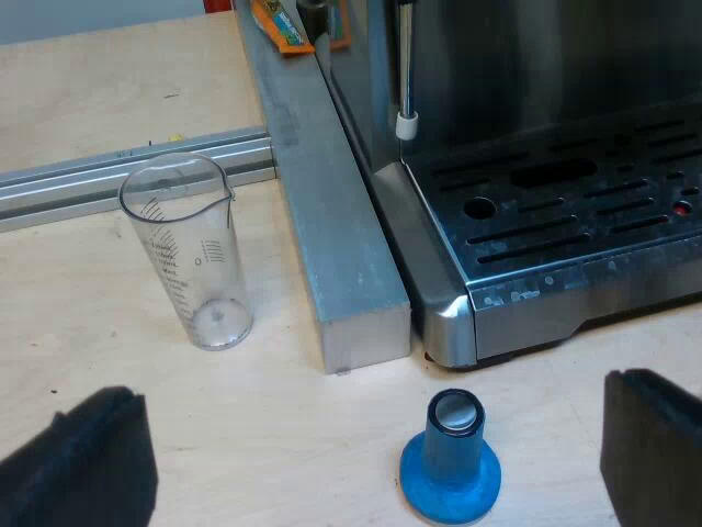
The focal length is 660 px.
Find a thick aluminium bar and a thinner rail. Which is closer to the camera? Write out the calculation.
Thick aluminium bar: at (324, 221), depth ≈ 40.0 cm
Thinner rail: at (110, 176), depth ≈ 47.5 cm
Compare the depths: 40.0 < 47.5
Closer to the camera: thick aluminium bar
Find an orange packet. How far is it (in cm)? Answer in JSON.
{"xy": [280, 27], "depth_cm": 52.8}
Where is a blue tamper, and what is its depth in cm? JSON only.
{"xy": [450, 461], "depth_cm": 30.0}
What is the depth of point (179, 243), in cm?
32.5
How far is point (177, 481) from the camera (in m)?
0.349
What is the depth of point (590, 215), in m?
0.386
